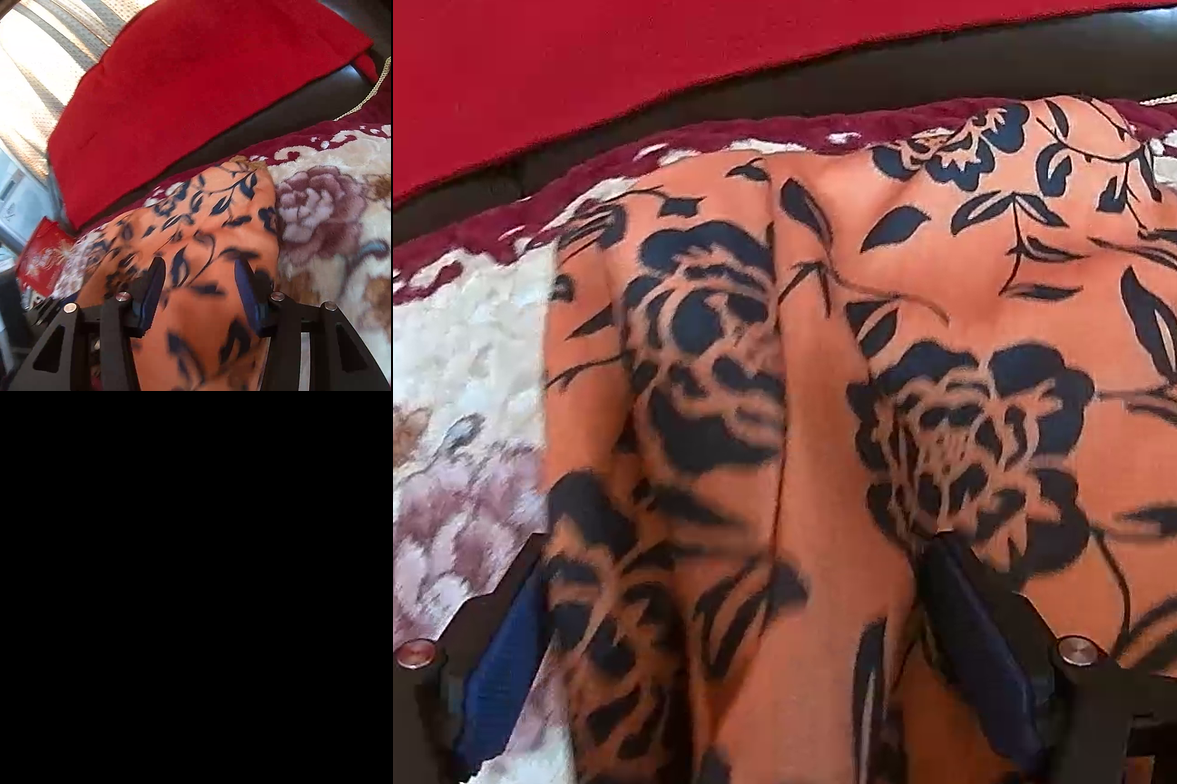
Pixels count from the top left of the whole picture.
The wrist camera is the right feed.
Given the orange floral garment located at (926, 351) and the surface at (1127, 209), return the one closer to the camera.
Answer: the orange floral garment located at (926, 351)
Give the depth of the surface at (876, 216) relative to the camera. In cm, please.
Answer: 17.6 centimeters
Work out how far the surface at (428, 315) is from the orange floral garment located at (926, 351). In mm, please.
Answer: 283 millimeters
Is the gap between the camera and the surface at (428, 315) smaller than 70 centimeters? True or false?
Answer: true
